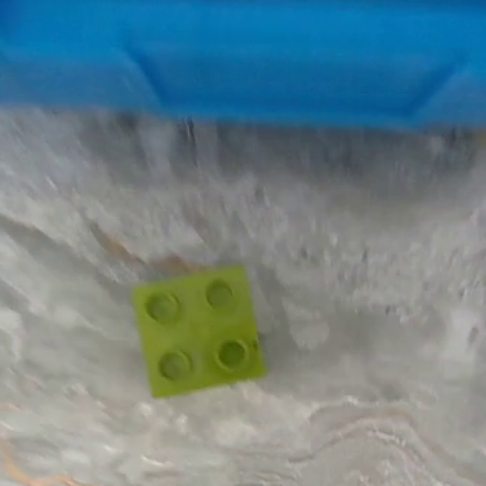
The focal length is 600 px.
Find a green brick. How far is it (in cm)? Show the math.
Position in the image: (199, 329)
Endpoints: (140, 342), (255, 318)
Size in the image = √((255 − 140)² + (342 − 318)²) = 117 px
Physical size ≈ 3.2 cm
Depth = focal length × physical size / size in the image = 600 × 3.2 / 117 = 16.4 cm
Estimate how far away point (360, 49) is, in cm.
12.7
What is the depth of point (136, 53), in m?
0.130
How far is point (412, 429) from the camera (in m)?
0.179
